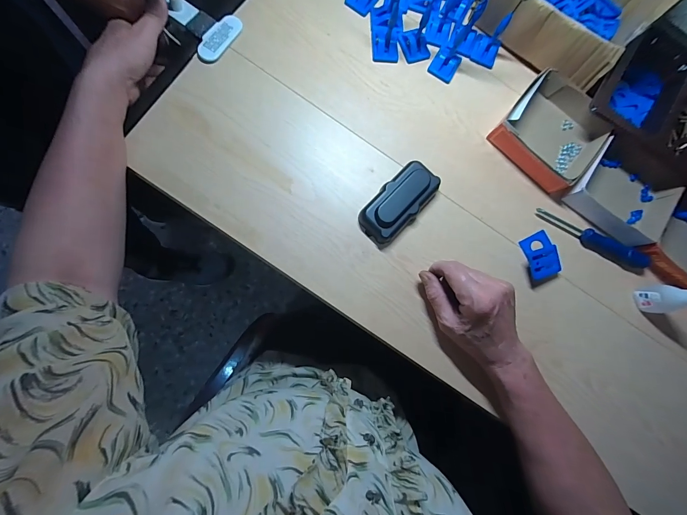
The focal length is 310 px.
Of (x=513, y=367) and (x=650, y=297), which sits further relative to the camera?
(x=650, y=297)

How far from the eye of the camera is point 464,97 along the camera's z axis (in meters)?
0.431

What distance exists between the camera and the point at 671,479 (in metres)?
0.394

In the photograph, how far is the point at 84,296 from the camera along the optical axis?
276 millimetres

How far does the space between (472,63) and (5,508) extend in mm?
576

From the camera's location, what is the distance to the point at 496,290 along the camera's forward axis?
0.325 metres

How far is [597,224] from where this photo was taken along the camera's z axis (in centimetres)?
41.2

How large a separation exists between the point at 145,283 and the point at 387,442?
1.010m

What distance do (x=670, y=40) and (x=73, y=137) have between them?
0.745 m

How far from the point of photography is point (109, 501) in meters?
0.151

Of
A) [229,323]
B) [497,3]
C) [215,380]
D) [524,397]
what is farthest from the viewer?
[229,323]

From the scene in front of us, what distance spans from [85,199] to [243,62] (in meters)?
0.245

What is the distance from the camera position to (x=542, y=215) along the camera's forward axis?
407 millimetres

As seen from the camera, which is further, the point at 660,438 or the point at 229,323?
the point at 229,323

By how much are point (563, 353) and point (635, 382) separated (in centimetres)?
10.7

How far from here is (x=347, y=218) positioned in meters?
0.384

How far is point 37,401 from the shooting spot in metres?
0.177

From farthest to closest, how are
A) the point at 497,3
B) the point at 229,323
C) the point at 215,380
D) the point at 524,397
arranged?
the point at 229,323, the point at 215,380, the point at 497,3, the point at 524,397

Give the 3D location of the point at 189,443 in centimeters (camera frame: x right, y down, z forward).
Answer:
(-10.0, 12.2, 20.5)

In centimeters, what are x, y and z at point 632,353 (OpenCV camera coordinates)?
(37.1, 12.3, 40.2)

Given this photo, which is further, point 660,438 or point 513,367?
point 660,438

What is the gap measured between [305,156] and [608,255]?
412mm

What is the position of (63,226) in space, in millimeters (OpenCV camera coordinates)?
(-262, -29, 293)
